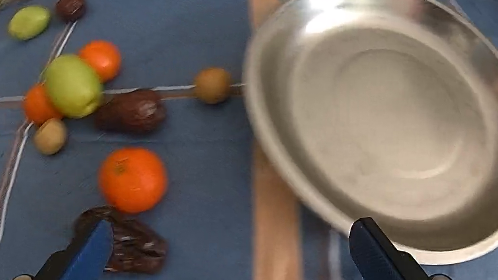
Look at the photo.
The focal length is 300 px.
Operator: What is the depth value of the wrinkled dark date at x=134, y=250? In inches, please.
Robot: 5.6 in
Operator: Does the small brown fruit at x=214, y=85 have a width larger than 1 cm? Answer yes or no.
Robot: Yes
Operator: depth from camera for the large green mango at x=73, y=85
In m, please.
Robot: 0.176 m
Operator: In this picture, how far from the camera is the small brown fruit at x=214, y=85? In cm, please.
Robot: 19.2 cm
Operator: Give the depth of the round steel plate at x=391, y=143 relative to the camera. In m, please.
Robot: 0.179 m
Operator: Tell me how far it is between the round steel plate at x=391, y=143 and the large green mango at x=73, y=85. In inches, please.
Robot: 8.5 in
